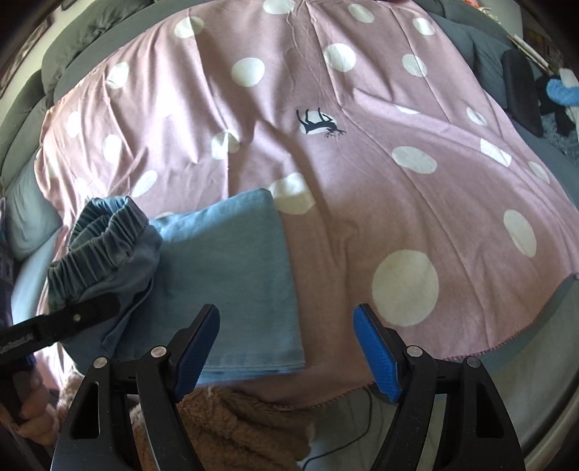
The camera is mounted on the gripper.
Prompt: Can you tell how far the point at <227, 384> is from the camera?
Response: It's roughly 0.156 meters from the lens.

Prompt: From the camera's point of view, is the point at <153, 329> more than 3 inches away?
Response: Yes

